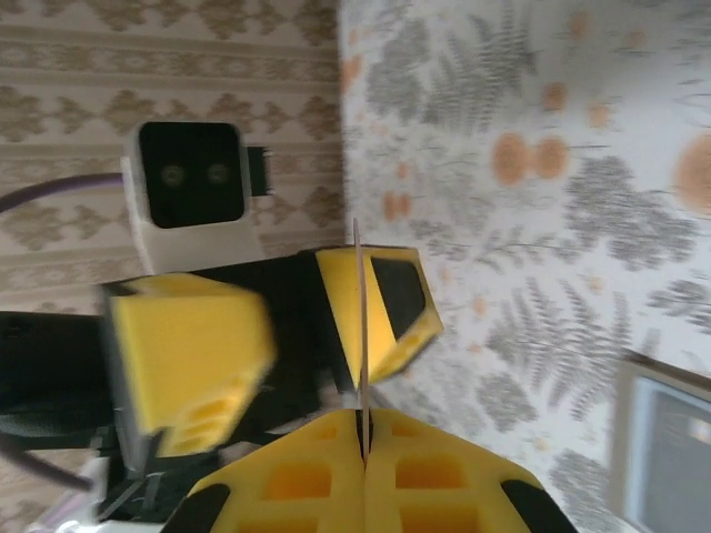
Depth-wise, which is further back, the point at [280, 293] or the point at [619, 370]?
The point at [619, 370].
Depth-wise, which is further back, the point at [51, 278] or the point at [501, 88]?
The point at [51, 278].
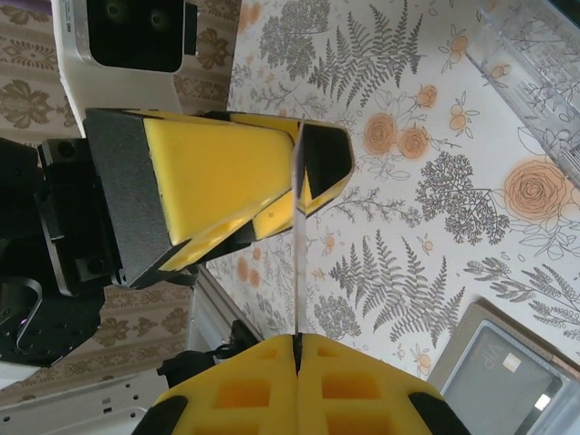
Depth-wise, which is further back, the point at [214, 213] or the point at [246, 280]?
The point at [246, 280].
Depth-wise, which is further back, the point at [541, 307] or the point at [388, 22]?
The point at [388, 22].
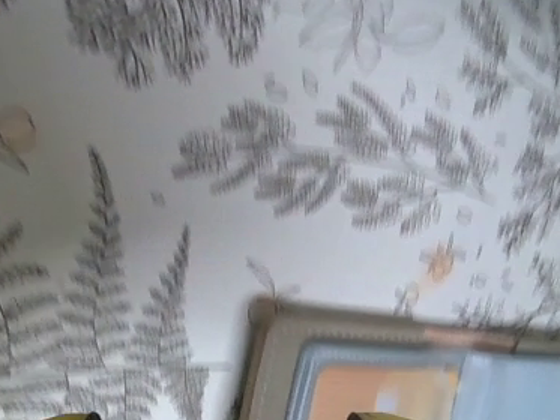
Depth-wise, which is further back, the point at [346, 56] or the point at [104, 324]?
The point at [346, 56].
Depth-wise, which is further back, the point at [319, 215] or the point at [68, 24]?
The point at [319, 215].
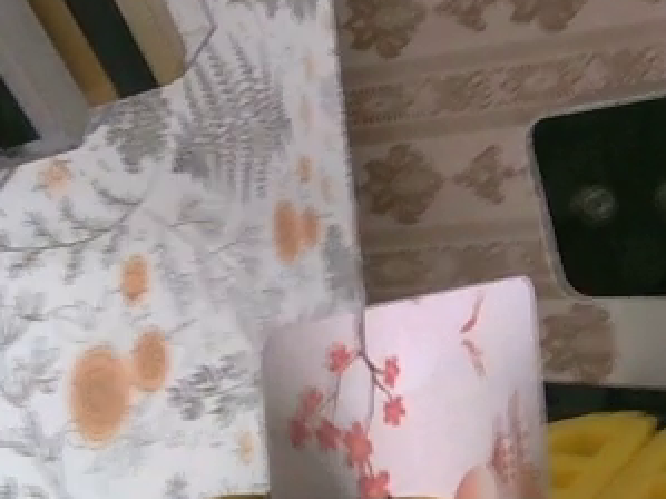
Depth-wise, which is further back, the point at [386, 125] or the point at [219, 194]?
The point at [386, 125].
